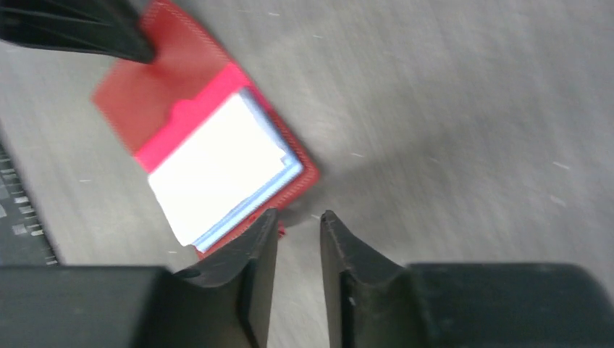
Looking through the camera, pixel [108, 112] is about 23.6cm away.
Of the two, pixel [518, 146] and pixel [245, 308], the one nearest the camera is pixel [245, 308].
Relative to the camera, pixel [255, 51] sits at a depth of 21.0cm.
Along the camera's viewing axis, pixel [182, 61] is 21.6cm out.
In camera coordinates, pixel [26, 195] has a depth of 26.6cm.
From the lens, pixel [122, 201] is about 24.8cm away.
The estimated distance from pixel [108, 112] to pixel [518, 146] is 28.5cm.
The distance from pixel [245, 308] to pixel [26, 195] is 30.0cm.
